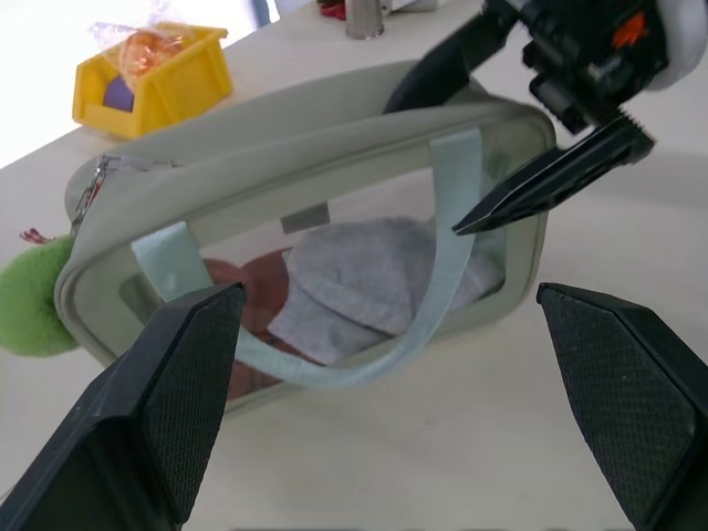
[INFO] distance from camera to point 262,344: 9.3 inches
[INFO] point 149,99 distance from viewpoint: 18.9 inches
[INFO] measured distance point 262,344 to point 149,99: 14.8 inches
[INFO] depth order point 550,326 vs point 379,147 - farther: point 379,147
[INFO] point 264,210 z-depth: 7.7 inches
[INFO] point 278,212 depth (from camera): 7.9 inches
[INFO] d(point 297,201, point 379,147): 1.7 inches
